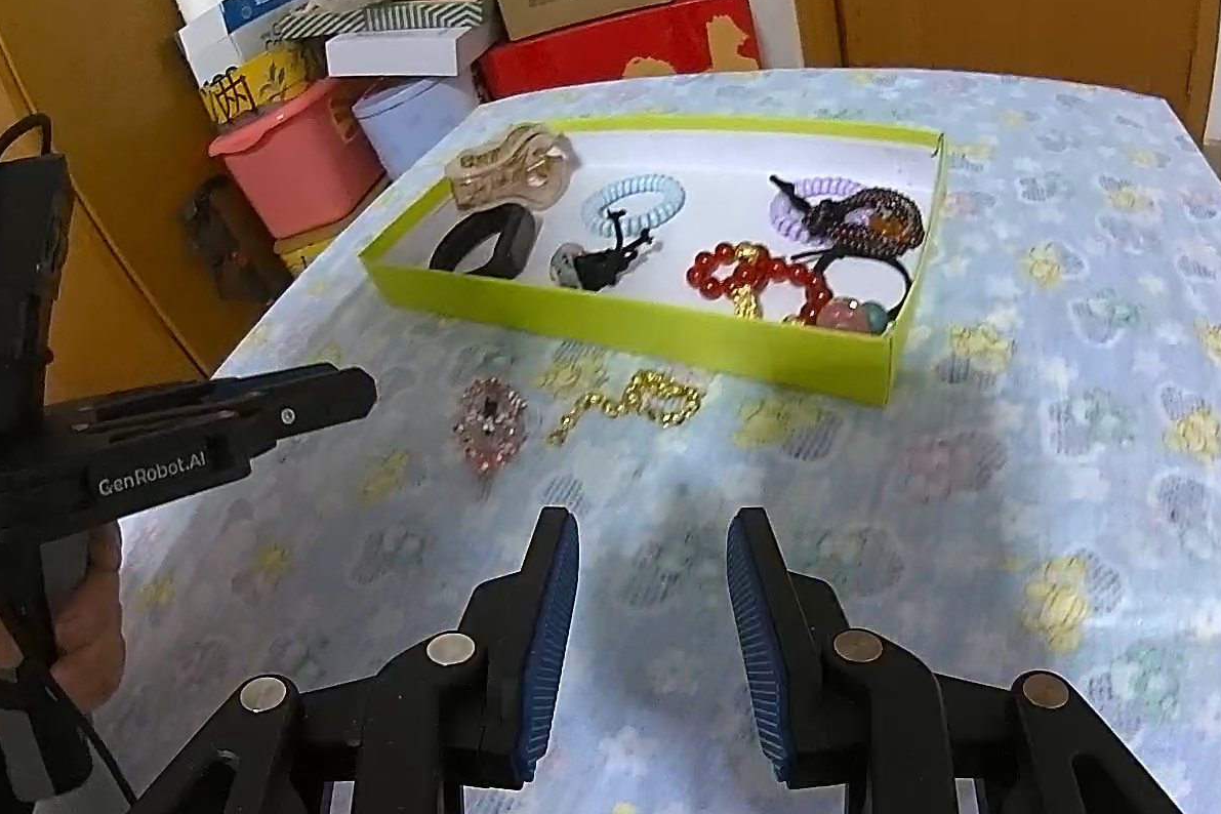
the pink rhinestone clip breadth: 33 mm
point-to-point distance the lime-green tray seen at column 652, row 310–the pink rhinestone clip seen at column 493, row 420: 78 mm
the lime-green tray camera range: 228 mm
